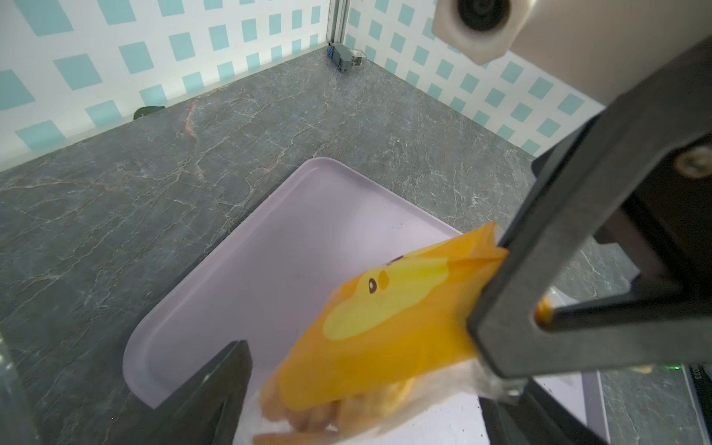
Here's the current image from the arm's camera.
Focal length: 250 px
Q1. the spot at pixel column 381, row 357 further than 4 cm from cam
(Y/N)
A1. Y

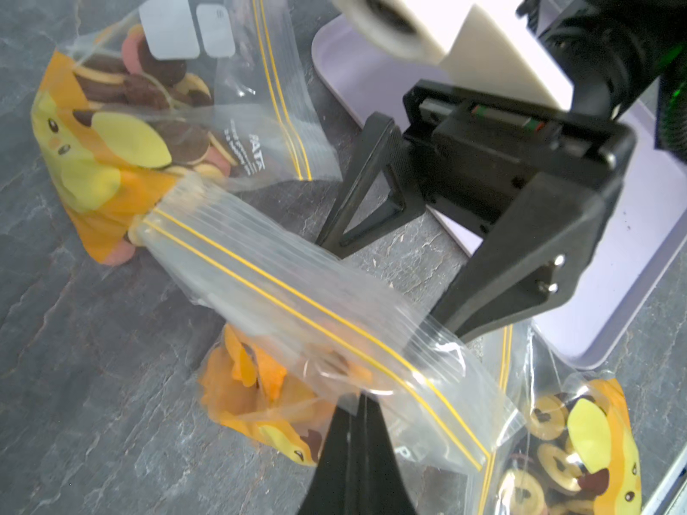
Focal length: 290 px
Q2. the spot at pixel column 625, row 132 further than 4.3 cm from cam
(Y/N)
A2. Y

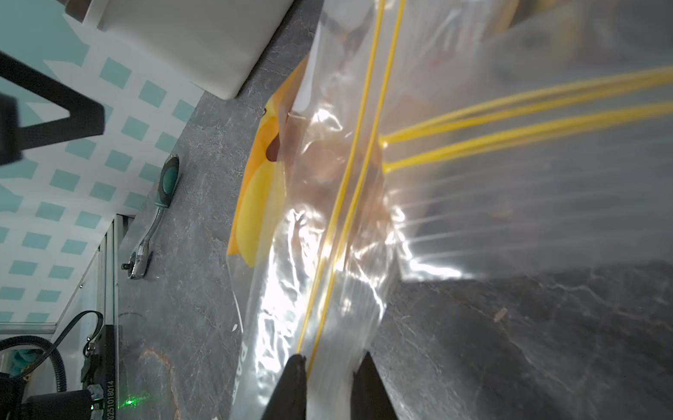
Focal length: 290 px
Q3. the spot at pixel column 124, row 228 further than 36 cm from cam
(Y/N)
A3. Y

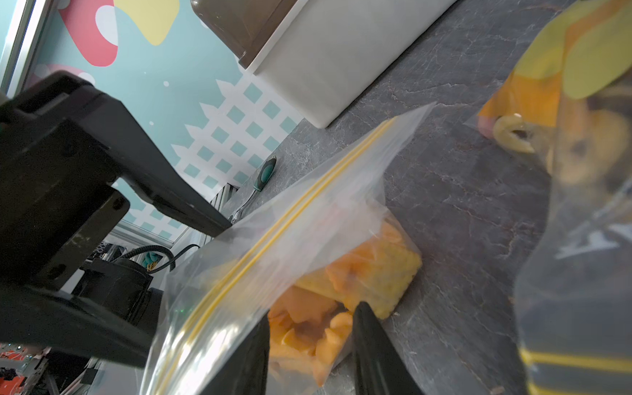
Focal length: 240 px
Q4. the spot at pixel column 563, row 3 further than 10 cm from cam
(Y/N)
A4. Y

